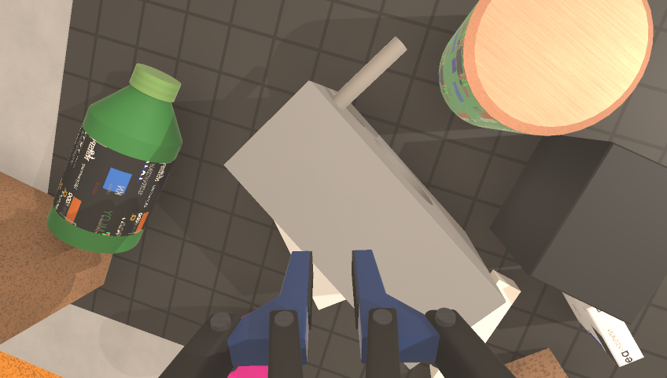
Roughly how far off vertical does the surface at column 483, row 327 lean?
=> About 90°.
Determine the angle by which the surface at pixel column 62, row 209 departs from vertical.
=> About 73°.
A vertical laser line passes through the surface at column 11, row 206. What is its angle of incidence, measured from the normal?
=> About 90°.
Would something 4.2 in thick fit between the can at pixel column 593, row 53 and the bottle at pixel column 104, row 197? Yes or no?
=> Yes.
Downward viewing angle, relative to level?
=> About 76°.
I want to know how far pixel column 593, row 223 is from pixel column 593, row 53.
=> About 3.2 in.
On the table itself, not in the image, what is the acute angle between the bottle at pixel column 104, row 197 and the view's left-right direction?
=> About 61°.
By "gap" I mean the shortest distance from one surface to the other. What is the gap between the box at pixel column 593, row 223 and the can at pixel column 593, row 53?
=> About 0.6 in.
